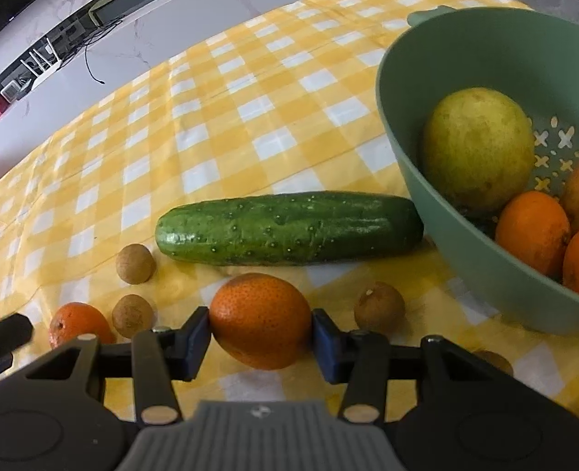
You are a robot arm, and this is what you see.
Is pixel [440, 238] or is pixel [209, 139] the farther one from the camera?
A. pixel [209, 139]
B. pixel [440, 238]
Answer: A. pixel [209, 139]
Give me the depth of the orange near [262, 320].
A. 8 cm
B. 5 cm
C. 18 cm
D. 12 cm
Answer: D. 12 cm
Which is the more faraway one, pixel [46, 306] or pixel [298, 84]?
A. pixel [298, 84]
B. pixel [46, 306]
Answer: A. pixel [298, 84]
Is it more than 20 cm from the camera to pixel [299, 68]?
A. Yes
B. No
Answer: A. Yes
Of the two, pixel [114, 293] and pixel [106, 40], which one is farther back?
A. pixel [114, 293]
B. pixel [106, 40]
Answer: B. pixel [106, 40]
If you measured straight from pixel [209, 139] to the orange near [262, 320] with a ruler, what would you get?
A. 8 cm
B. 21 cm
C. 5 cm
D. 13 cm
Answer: B. 21 cm
